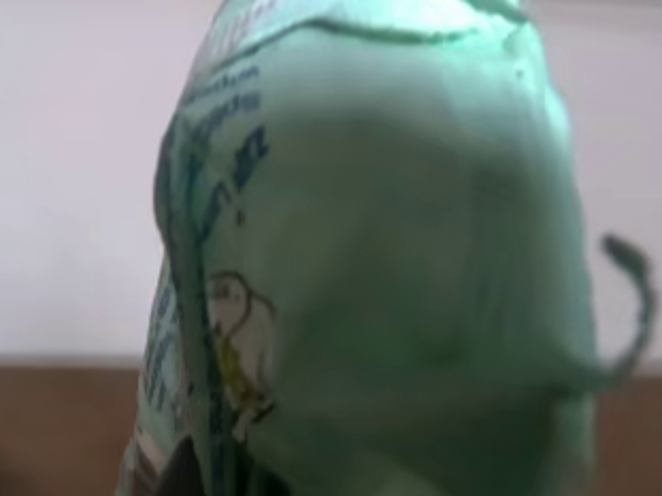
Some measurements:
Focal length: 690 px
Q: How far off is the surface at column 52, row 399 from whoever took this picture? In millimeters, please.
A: The camera is 599 millimeters from the surface at column 52, row 399.
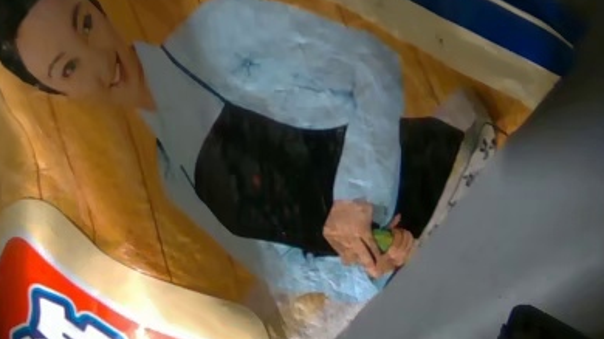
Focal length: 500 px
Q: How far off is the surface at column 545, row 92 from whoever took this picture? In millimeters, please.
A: The camera is 108 millimeters from the surface at column 545, row 92.
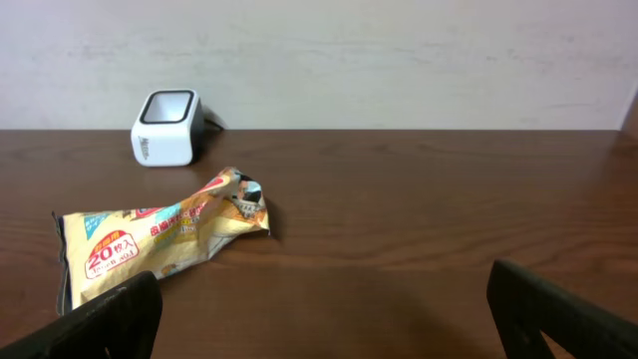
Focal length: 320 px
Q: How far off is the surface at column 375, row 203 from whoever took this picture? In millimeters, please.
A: The camera is 404 millimeters from the surface at column 375, row 203.
